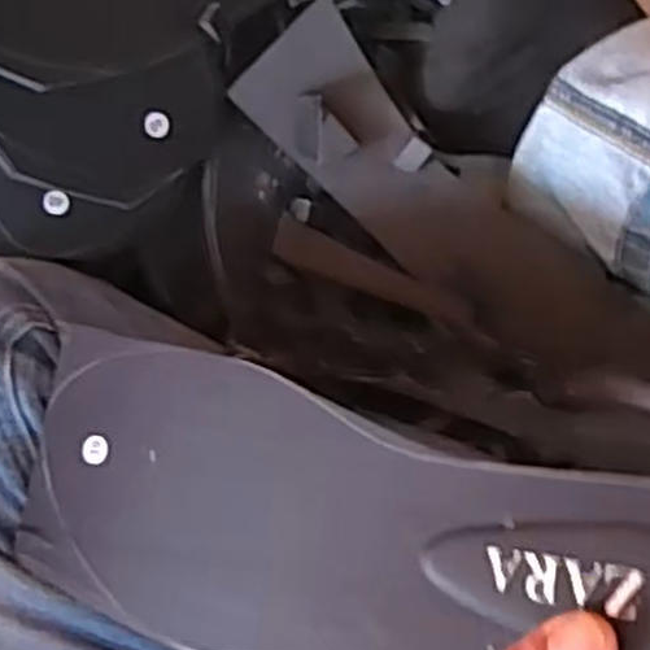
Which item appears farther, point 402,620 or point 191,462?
point 191,462

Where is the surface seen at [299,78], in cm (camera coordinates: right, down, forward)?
(-1.1, -10.9, 43.8)

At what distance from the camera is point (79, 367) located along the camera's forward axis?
0.39 metres

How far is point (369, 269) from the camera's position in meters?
0.46

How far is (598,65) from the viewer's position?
43.2 cm

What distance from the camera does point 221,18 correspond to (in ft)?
1.40

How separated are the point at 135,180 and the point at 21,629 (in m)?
0.19

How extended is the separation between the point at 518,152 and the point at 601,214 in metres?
0.05

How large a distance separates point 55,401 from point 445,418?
0.636 ft

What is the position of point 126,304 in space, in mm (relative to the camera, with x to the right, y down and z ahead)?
(-90, -9, 450)

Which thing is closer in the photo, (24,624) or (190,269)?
(24,624)

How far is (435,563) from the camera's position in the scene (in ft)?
1.01

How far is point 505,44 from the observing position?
0.44 meters

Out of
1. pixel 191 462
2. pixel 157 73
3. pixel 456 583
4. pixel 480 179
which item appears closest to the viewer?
pixel 456 583

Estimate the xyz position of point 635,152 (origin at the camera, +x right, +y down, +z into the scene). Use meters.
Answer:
(0.131, -0.073, 0.423)

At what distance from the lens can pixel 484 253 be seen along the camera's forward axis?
459 mm

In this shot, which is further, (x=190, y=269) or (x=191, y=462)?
(x=190, y=269)

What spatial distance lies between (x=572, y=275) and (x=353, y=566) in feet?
0.66

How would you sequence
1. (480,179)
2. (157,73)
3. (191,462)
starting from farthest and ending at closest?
(480,179), (157,73), (191,462)

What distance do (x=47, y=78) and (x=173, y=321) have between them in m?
0.12

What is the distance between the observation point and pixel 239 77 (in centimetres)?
44.5

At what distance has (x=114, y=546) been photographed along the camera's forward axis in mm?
366
